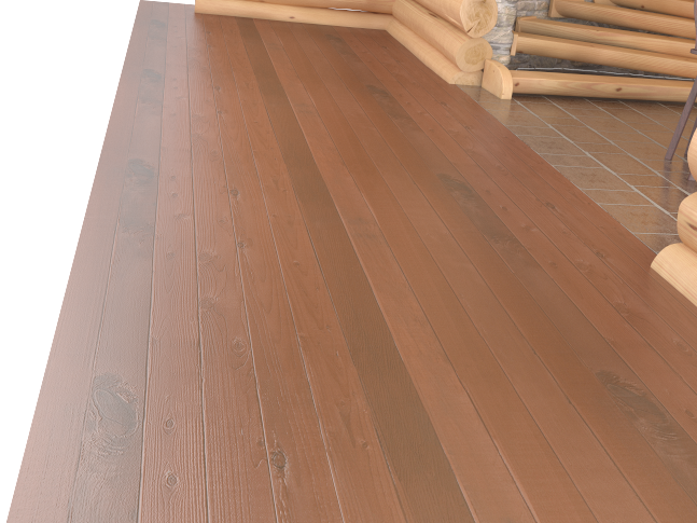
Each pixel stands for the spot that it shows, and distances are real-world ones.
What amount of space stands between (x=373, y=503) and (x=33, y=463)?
1034 millimetres

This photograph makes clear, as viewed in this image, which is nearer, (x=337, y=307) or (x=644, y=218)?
(x=337, y=307)

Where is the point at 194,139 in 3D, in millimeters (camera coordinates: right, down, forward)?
(-1020, -811, 6435)

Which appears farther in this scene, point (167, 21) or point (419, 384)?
point (167, 21)

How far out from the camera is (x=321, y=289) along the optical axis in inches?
172

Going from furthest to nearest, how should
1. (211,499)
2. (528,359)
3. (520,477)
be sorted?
1. (528,359)
2. (520,477)
3. (211,499)

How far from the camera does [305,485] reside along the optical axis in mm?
2979

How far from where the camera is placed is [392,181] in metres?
6.00

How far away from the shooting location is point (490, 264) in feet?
15.9

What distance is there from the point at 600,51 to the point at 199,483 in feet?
24.7

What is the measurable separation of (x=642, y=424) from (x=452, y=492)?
0.91 metres

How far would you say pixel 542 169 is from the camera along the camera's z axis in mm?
6608

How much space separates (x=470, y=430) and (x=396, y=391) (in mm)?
342

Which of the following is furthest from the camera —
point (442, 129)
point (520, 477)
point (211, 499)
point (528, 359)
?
point (442, 129)

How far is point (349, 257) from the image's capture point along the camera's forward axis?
4.76 m

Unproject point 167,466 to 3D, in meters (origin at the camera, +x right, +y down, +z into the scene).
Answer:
(-0.56, 0.63, 3.02)

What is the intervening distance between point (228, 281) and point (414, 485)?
1641mm

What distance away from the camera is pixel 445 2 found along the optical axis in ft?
30.5

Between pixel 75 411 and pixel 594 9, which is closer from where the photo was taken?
pixel 75 411

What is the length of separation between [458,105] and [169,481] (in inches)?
232

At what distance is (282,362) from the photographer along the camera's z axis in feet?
12.1

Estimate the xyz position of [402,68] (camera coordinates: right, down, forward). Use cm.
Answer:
(54, -195, 960)

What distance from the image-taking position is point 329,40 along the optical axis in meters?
10.7
